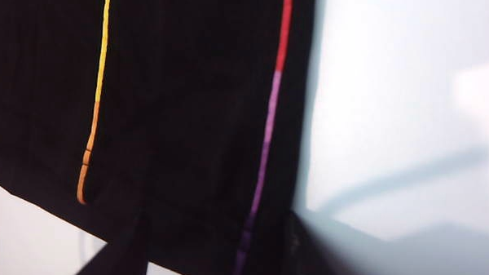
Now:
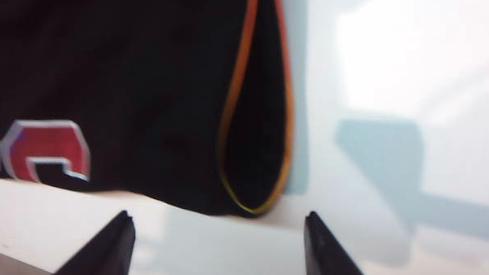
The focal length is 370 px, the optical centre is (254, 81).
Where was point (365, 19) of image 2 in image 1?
out of view
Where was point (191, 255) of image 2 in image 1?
out of view
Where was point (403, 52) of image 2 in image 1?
out of view
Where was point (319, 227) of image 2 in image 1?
on the gripper
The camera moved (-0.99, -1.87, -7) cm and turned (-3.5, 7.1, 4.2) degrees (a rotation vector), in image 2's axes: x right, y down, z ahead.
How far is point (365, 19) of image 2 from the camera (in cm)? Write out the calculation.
In image 1: out of view, so can't triangulate
Estimated depth ≈ 15.6 cm
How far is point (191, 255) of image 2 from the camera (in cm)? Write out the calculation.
In image 1: out of view, so can't triangulate
Estimated depth ≈ 21.0 cm
